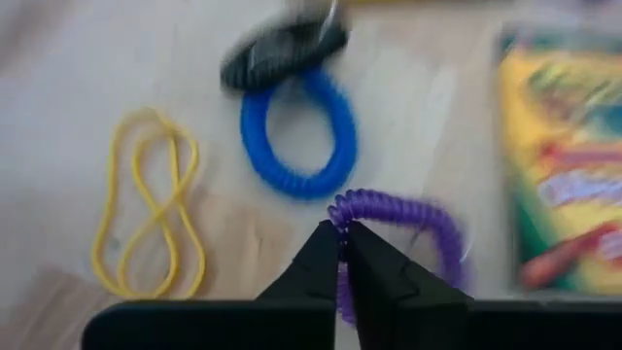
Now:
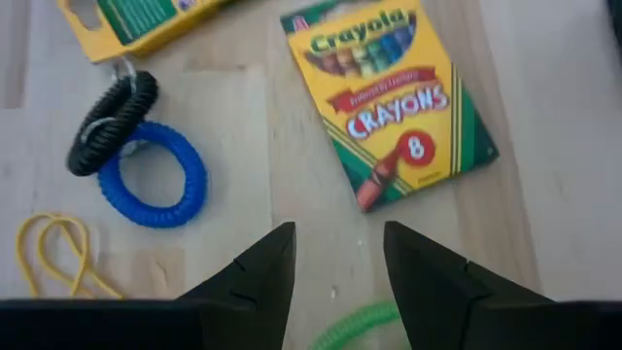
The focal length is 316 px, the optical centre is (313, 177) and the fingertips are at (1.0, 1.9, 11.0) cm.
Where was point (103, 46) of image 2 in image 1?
out of view
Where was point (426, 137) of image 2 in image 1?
out of view
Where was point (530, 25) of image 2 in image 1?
out of view
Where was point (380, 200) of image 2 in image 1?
[551, 283]
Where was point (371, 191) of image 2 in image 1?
[546, 268]
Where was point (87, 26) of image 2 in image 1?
out of view
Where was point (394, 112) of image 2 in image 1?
[597, 195]
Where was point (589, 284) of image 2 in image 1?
out of view
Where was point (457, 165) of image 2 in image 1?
out of view
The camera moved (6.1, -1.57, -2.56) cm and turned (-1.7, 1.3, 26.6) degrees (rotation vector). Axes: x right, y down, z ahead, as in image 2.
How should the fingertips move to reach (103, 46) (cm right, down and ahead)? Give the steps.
Same point in image 1: out of view, so can't triangulate
Depth ≈ 15.8 cm
Right of the camera ≈ -10.7 cm
Down from the camera ≈ -6.7 cm
From the fingertips = (right, down, depth) − fingertips = (-10.7, -6.7, 15.8) − (1.0, 1.9, 11.0) = (-11.7, -8.6, 4.8) cm
Between the fingers? no
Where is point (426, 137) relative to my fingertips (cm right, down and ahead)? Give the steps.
Same point in image 1: out of view, so can't triangulate
Depth ≈ 14.8 cm
Right of the camera = (x − centre x) × depth ÷ focal length = (426 − 313) × 14.8 ÷ 316 = 5.3 cm
Down from the camera = (y − centre y) × depth ÷ focal length = (137 − 177) × 14.8 ÷ 316 = -1.9 cm
From the fingertips = (right, down, depth) − fingertips = (5.3, -1.9, 14.8) − (1.0, 1.9, 11.0) = (4.3, -3.8, 3.8) cm
Between the fingers? no
